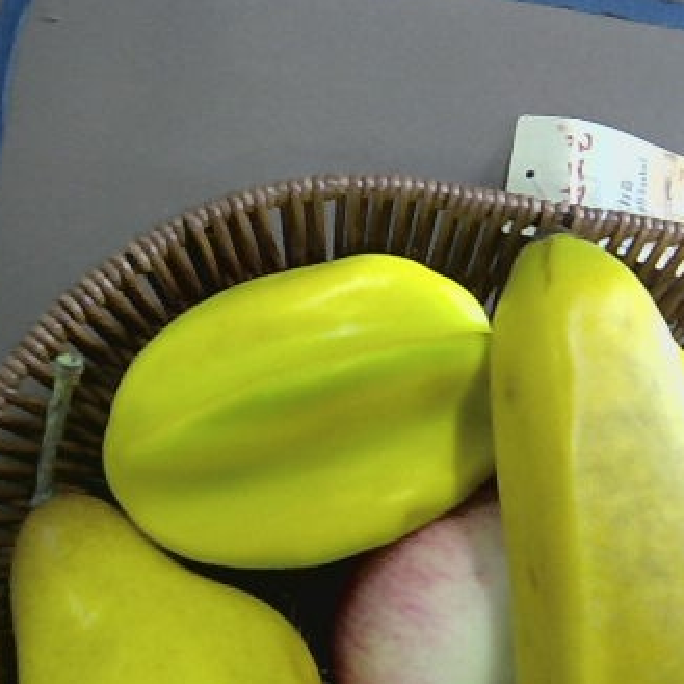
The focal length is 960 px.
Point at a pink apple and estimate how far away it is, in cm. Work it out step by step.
Location: (423, 645)
Edge pixels: (334, 640), (509, 635)
Size in pixels = sqrt((509 - 334)^2 + (640 - 635)^2) = 175 px
Real size ≈ 4.1 cm
Distance from the camera = focal length * real size / size in pixels = 960 * 4.1 / 175 = 22.5 cm
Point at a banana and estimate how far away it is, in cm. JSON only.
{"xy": [630, 618], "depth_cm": 18.1}
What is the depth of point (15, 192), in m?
0.29
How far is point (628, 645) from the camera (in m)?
0.18
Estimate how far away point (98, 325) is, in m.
0.25
